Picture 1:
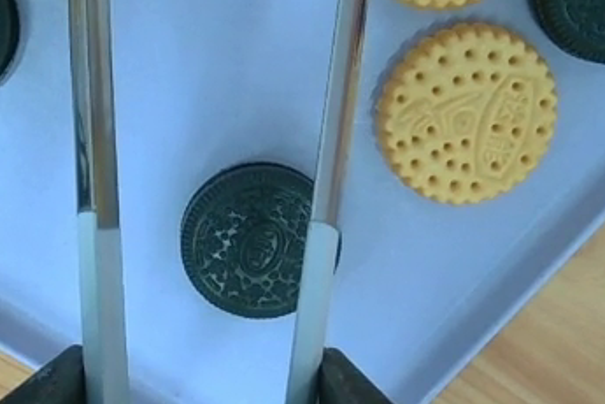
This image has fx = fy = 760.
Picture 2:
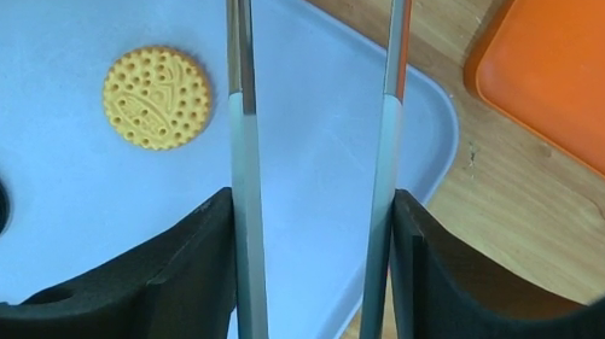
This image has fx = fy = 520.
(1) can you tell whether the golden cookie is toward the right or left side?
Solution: Left.
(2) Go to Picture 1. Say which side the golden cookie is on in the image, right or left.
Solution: Right.
